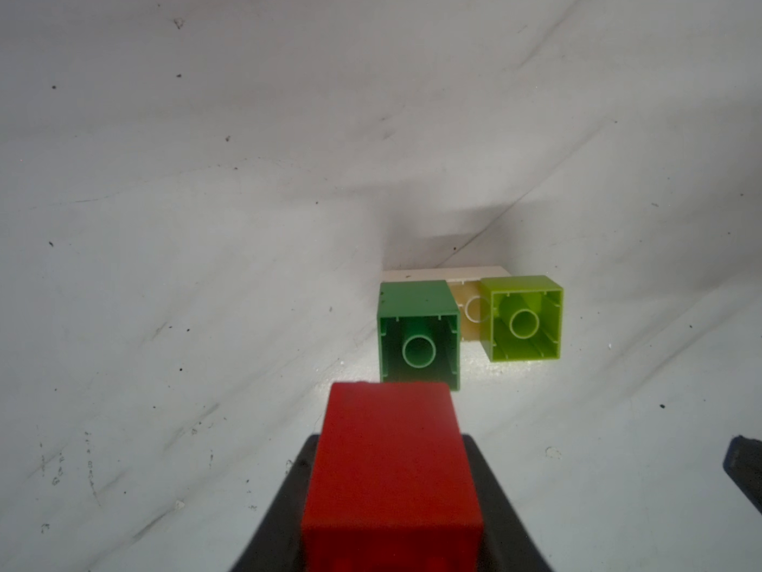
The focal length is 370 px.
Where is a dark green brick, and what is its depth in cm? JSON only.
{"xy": [419, 336], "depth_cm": 13.9}
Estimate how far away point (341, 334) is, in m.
0.200
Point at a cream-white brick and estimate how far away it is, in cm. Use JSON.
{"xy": [446, 273], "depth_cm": 18.6}
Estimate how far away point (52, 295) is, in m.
0.195
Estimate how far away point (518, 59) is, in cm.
17.1
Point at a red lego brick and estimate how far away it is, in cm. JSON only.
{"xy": [394, 475], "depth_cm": 7.2}
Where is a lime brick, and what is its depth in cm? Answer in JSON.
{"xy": [526, 318], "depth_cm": 16.1}
